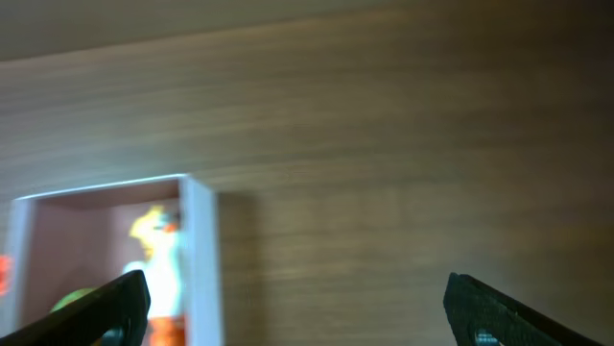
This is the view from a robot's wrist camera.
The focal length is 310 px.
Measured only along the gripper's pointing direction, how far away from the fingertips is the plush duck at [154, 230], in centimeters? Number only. 23.0
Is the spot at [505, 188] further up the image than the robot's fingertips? yes
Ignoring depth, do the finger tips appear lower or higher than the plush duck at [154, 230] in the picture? lower
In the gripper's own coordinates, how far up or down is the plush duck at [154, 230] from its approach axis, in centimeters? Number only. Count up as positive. -14.2
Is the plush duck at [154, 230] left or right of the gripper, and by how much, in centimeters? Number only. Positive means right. -17.7
